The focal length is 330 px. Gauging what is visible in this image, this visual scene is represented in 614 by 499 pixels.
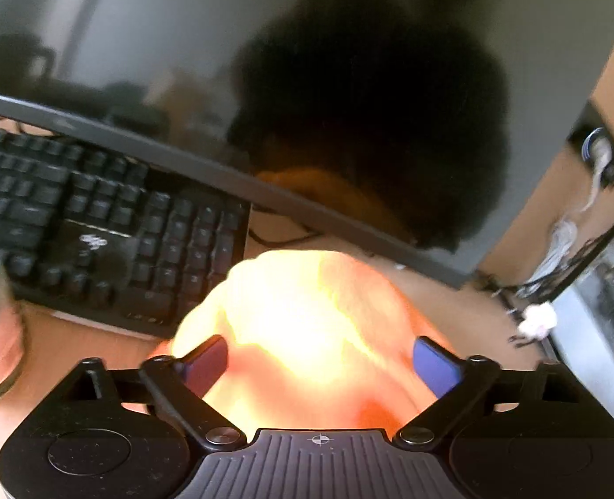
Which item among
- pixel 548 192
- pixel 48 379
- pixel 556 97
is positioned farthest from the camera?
pixel 548 192

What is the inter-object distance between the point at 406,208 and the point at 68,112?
0.785 ft

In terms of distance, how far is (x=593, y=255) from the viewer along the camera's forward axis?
421 millimetres

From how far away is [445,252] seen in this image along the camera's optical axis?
248 millimetres

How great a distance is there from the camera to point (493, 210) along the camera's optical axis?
0.751 feet

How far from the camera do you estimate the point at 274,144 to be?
190 mm

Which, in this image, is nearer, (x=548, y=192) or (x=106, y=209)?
(x=106, y=209)

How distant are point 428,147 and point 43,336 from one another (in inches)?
10.97

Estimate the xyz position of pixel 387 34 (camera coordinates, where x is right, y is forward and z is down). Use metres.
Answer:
(0.045, 0.156, -0.124)

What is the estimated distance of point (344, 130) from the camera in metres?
0.189

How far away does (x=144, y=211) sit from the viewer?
0.215 meters

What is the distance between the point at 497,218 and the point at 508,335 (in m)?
0.315

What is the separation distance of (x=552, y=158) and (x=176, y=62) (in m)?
0.276

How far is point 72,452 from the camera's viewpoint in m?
0.045

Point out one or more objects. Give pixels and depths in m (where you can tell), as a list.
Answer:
- wall socket (598,152)
- black keyboard (98,234): 0.192 m
- monitor (274,80): 0.168 m

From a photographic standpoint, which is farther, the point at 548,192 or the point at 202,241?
the point at 548,192

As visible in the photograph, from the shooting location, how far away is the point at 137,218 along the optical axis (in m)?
0.210

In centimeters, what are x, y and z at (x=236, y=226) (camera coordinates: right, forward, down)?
(-5.4, 25.2, -1.8)
